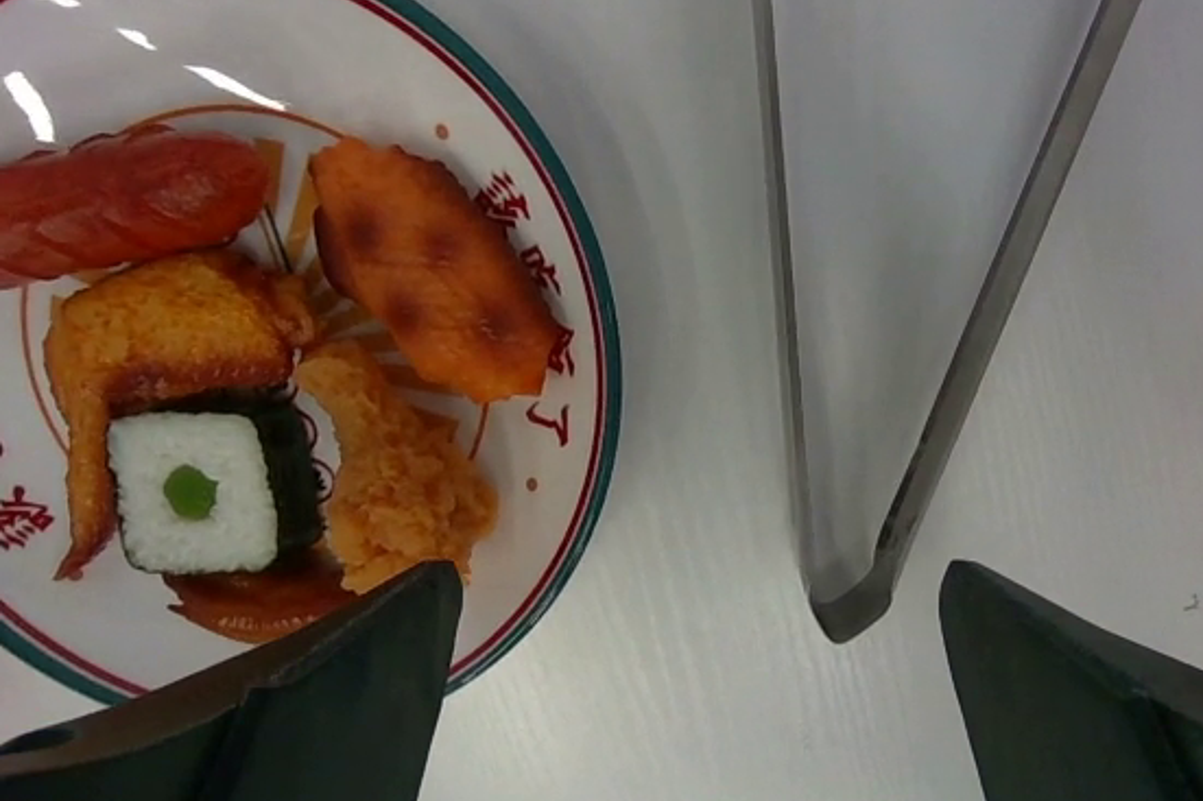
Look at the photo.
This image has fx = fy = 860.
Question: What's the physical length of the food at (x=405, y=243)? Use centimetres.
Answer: Approximately 7.6 centimeters.

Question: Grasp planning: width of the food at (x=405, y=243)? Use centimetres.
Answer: Roughly 3.6 centimeters.

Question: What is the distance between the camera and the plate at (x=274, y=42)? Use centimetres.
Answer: Roughly 19.7 centimeters.

